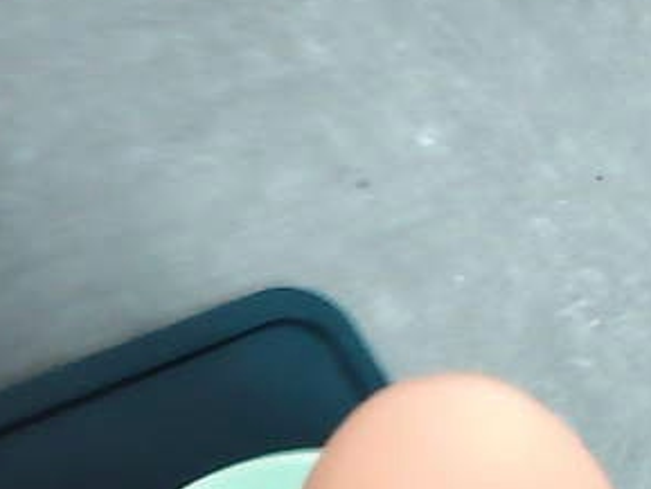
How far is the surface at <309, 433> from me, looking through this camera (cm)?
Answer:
34.8 centimetres
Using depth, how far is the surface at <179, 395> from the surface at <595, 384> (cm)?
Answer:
15.6 centimetres
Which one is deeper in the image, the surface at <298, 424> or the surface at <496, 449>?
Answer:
The surface at <298, 424>
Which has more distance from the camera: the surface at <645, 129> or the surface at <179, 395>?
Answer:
The surface at <645, 129>
